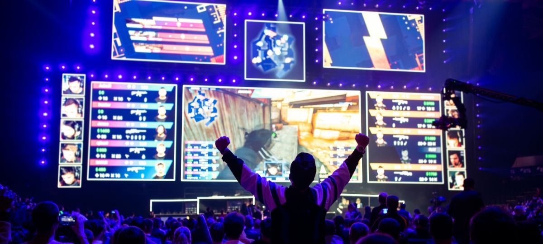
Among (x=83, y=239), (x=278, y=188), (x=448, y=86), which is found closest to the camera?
(x=278, y=188)

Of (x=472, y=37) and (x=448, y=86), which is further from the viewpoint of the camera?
(x=472, y=37)

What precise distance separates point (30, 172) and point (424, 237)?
1281 centimetres

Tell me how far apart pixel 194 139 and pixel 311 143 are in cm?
379

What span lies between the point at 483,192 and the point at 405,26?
642cm

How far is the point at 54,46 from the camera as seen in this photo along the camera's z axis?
51.3 ft

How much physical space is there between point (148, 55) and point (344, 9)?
22.5 feet

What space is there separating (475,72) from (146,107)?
11.5 metres

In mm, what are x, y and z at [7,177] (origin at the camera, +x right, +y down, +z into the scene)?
(-7991, 1678, 14844)

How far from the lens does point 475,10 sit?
692 inches

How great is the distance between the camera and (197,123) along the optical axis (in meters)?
15.5

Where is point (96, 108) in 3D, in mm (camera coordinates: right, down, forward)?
(-5376, -409, 15039)

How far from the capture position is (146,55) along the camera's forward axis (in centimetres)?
1567

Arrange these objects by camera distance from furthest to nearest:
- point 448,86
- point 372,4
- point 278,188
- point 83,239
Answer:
point 372,4, point 448,86, point 83,239, point 278,188

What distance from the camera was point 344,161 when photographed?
3.60 metres

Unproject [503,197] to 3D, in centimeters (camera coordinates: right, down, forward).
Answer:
(795, 258, 1681)

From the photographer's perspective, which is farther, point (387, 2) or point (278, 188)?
point (387, 2)

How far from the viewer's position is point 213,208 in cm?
1543

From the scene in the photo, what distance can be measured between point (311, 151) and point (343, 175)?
12555mm

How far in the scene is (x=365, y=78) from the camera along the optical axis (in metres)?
17.2

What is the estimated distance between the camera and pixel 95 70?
15484mm

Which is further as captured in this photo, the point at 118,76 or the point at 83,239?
the point at 118,76

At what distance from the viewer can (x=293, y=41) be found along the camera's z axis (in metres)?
16.7
